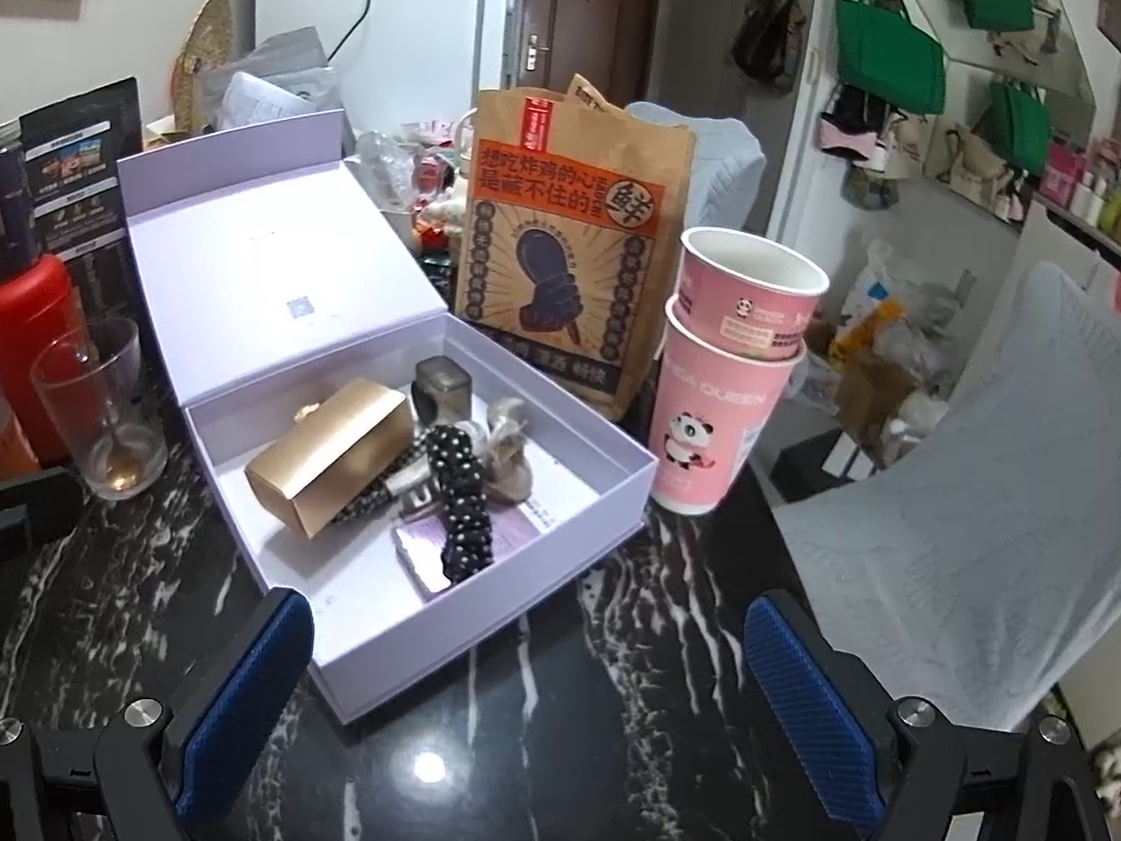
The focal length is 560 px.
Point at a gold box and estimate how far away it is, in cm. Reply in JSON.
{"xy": [342, 445], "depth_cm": 30.2}
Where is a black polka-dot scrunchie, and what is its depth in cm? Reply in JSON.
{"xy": [448, 445], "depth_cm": 32.2}
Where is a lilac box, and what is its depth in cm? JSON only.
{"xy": [281, 288], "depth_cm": 39.2}
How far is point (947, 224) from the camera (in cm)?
163.6
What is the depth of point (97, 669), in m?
0.228
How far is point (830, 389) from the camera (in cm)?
179.5
